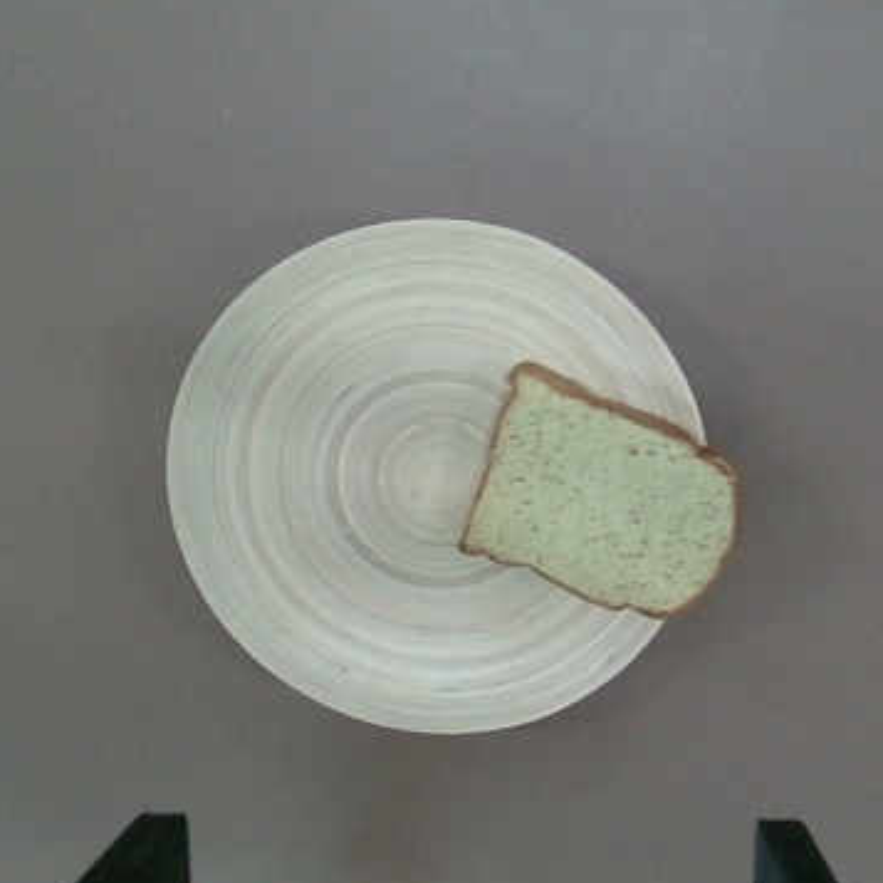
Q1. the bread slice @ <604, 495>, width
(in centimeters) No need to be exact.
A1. 14

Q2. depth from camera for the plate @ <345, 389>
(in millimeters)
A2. 539

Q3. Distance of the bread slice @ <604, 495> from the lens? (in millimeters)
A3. 521

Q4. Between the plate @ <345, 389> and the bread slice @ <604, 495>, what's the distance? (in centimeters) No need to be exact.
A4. 16

